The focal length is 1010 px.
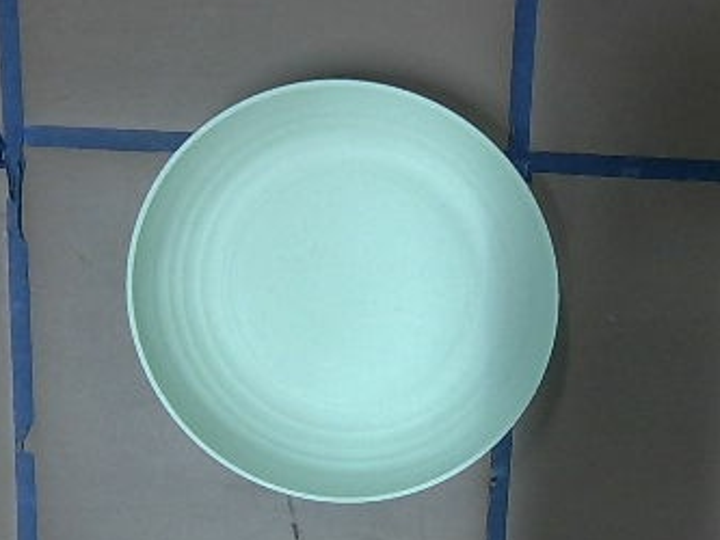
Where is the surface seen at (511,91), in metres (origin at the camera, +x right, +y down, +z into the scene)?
(0.070, -0.082, 0.466)

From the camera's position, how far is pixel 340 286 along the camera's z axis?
493 mm

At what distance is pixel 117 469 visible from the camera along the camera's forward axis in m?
0.538

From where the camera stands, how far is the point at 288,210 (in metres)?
0.487

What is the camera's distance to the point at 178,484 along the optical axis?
53.5 cm

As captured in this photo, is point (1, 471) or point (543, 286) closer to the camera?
point (543, 286)

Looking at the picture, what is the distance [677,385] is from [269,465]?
0.205 m

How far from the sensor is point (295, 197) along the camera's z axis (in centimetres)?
48.5

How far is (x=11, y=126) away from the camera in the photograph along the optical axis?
502 mm

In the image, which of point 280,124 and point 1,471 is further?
point 1,471

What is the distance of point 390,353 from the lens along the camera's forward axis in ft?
1.628

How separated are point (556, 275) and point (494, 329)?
4.6cm

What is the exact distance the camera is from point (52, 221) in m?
0.510

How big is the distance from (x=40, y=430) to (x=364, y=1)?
274 mm

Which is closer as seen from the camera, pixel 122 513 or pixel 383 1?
pixel 383 1

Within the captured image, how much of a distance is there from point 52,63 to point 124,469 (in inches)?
8.12

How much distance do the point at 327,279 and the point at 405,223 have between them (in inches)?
1.85

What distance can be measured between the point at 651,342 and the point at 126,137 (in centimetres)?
27.1

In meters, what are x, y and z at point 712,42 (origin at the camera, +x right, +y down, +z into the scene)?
(0.159, -0.103, 0.448)

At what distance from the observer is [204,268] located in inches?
19.40

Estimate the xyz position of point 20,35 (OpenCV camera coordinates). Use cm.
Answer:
(-15.6, -10.8, 49.0)
